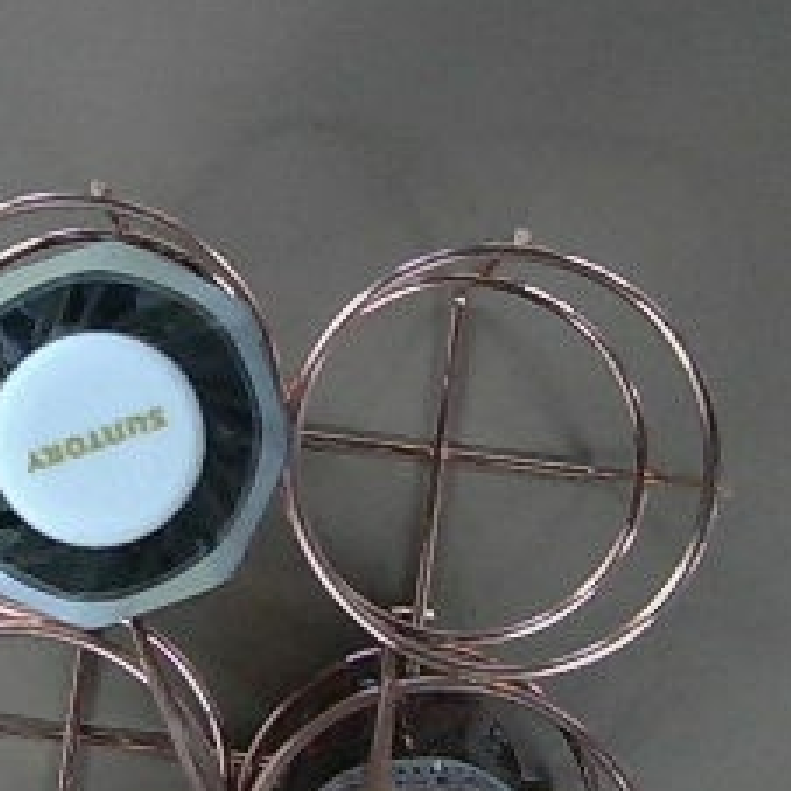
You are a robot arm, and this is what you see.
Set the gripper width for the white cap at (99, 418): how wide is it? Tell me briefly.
Just about 0.033 m.
